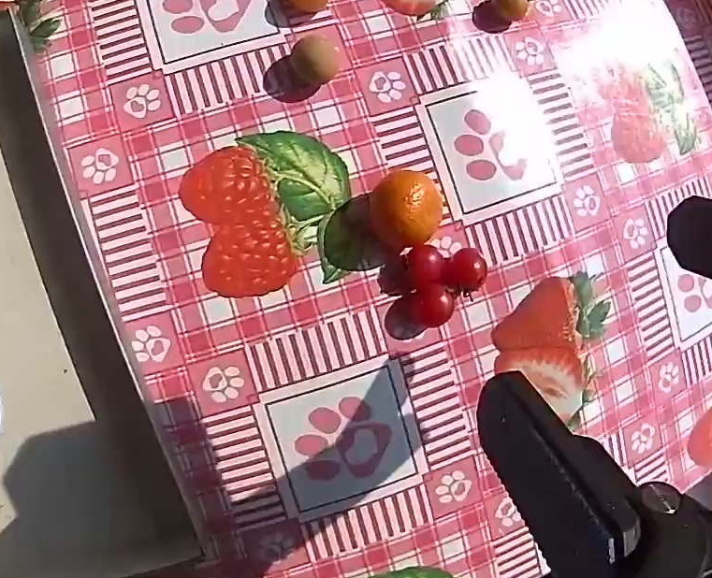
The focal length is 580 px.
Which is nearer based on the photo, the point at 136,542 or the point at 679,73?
the point at 136,542

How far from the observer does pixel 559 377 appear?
31.5cm

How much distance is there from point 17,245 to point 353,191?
177mm

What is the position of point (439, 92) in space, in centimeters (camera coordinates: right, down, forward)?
(4.9, -10.6, 30.5)

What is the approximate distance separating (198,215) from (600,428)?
0.26m

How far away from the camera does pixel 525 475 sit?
0.343ft

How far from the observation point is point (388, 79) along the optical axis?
0.989ft

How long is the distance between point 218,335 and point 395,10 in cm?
20.4

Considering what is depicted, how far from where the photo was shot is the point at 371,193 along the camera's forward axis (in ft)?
0.91

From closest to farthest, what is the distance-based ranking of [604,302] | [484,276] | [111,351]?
[111,351] → [484,276] → [604,302]

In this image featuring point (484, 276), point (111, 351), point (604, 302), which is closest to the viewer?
point (111, 351)

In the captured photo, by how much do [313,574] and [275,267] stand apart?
6.65 inches

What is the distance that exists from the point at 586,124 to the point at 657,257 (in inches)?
3.74

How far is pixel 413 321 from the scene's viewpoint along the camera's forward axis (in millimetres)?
301

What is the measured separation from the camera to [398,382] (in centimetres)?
29.9

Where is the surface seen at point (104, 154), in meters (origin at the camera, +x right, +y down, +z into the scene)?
(-0.128, -0.068, 0.269)

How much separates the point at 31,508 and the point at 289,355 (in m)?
0.16

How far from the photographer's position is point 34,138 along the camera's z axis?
26.0cm

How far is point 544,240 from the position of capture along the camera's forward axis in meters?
0.32

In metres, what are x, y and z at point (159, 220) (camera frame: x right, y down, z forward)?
(-0.098, -0.034, 0.275)

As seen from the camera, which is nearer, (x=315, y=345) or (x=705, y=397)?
(x=315, y=345)

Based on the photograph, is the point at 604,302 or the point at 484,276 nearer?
the point at 484,276

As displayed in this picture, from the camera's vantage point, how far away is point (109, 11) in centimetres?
27.0
